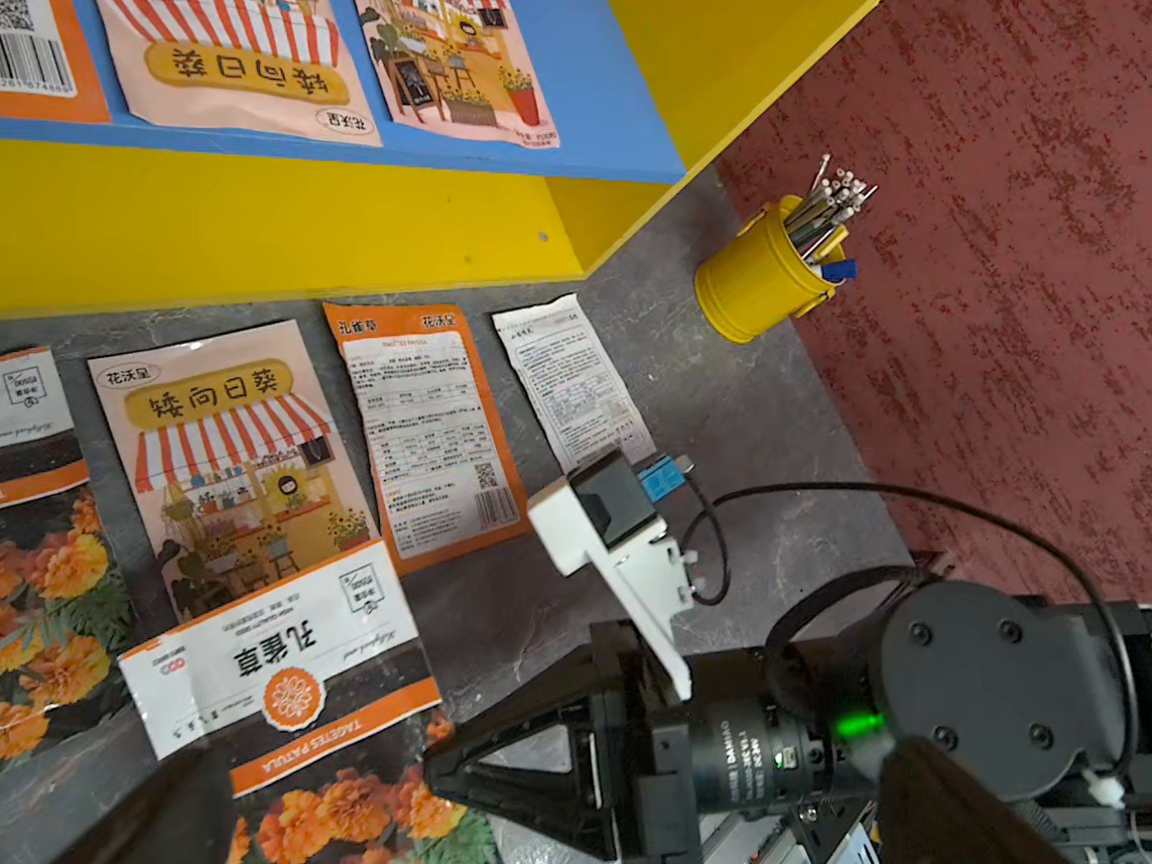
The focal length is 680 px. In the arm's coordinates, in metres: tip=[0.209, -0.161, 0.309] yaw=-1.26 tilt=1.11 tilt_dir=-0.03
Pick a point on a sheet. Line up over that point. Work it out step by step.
Sheet: at (228, 48)
Spot straight below the gripper: (190, 811)
Error right in the image ~ -0.077 m (measured parallel to the ground, though from here the point appears right of the landing spot)
Error up in the image ~ 0.277 m
Image right, in the arm's axes = (cos(yaw), sin(yaw)) = (cos(-1.26), sin(-1.26)) = (0.306, -0.952)
Image up, in the arm's axes = (-sin(yaw), cos(yaw)) = (0.952, 0.306)
Move = error right * image right + error up * image up = -0.077 * (0.306, -0.952) + 0.277 * (0.952, 0.306) = (0.240, 0.158) m
Target = tip + move = (0.209, -0.161) + (0.240, 0.158) = (0.449, -0.003) m
Distance to move = sqrt(0.240**2 + 0.158**2) = 0.287 m
Lined up before the move (within 0.02 m)? 0.287 >= 0.02, so no
